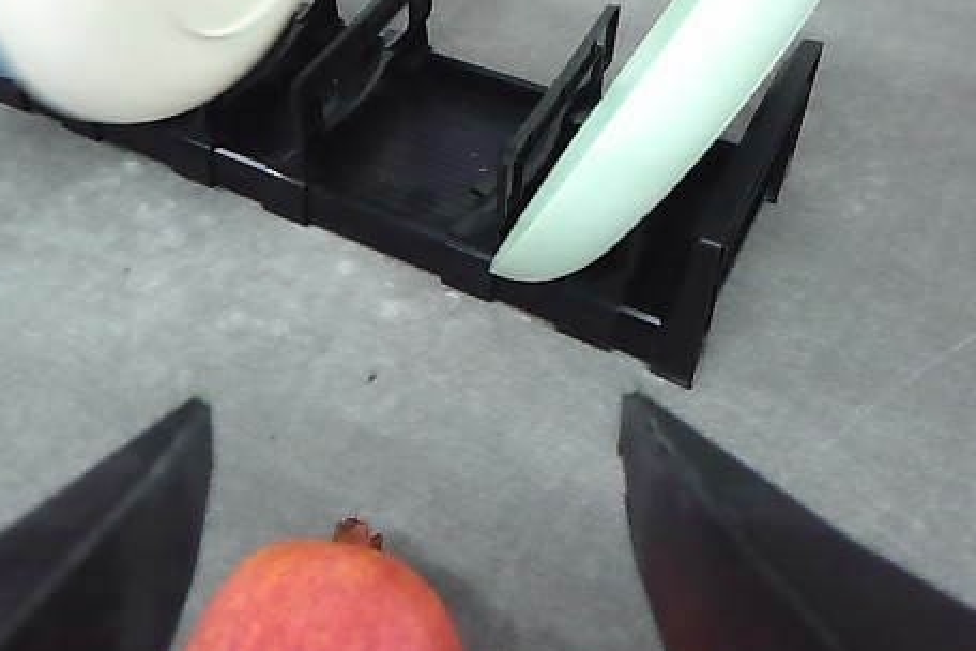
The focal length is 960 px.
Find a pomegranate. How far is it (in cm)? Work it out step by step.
Location: (319, 626)
Opposite edges: (204, 615), (448, 615)
Size in the image = 448 − 204 = 244 px
Real size ≈ 6.3 cm
Depth = focal length × real size / size in the image = 960 × 6.3 / 244 = 24.8 cm
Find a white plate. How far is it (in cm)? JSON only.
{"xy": [743, 5], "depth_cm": 24.8}
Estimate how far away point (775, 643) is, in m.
0.08
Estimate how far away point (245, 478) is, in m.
0.35
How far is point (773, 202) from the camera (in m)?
0.42
